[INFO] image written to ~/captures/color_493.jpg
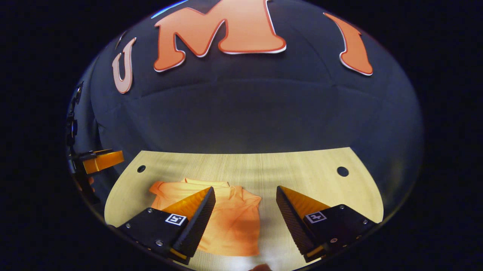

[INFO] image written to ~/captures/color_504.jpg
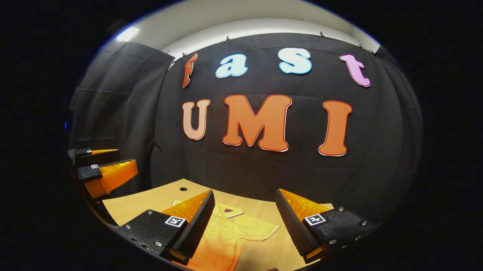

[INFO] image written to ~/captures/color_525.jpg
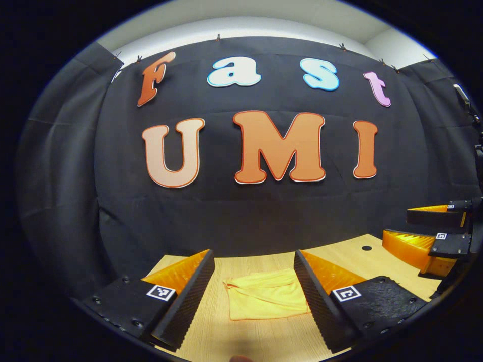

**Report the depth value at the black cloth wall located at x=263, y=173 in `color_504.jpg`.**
610 mm

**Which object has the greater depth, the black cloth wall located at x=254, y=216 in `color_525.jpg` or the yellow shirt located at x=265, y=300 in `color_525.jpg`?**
the black cloth wall

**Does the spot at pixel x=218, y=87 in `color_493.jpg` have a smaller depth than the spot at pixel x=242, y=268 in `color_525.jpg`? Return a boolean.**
true

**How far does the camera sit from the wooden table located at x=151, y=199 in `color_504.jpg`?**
428 mm

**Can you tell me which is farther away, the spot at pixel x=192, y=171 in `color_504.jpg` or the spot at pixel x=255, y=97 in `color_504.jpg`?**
the spot at pixel x=192, y=171 in `color_504.jpg`

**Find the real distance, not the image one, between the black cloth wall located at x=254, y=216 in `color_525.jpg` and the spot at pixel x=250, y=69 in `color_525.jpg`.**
761 mm

